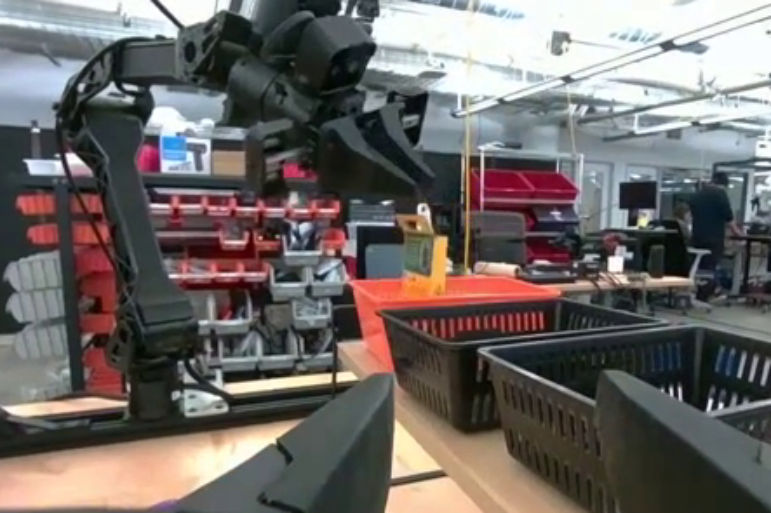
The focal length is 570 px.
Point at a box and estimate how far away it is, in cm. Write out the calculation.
Position in the image: (183, 150)
Endpoints: (160, 154), (211, 154)
Size in the image = 211 - 160 = 51 px
Actual size ~ 18.4 cm
Distance from the camera = focal length * actual size / size in the image = 570 * 18.4 / 51 = 205.6 cm
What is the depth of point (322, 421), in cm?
8.1
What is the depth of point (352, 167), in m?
0.430
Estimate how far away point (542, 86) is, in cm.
513.4
